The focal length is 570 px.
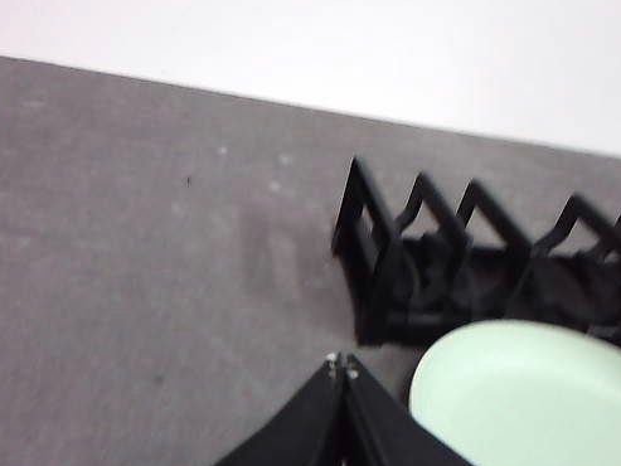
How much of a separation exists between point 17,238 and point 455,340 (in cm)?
29.0

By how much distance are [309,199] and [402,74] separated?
0.328m

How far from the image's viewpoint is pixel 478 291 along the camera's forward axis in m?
0.388

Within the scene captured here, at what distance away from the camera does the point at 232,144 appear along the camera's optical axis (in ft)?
2.004

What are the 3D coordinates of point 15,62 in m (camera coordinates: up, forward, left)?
(0.198, 0.697, 0.341)

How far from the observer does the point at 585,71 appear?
31.22 inches

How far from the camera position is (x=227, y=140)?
2.016ft

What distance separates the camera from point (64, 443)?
0.258m

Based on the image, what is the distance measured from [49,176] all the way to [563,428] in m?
0.414

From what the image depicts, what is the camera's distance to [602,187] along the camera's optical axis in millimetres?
704

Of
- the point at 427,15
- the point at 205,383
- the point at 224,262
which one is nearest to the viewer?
the point at 205,383

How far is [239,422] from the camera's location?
0.934 ft

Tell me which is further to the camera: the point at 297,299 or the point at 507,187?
the point at 507,187

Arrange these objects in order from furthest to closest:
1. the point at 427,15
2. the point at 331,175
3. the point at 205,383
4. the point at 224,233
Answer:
1. the point at 427,15
2. the point at 331,175
3. the point at 224,233
4. the point at 205,383

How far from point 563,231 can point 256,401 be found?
29.6 cm

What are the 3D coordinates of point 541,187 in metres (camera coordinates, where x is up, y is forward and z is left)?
(0.054, 0.663, -0.271)

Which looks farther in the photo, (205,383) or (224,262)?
(224,262)

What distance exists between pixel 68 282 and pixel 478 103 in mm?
623

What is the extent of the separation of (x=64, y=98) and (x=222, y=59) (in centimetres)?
20.1

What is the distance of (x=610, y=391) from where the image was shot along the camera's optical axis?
35.1 centimetres

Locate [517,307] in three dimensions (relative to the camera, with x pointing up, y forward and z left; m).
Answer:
(-0.055, 0.413, -0.152)

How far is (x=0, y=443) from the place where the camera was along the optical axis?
252 mm

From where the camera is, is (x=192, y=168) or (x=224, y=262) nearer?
(x=224, y=262)
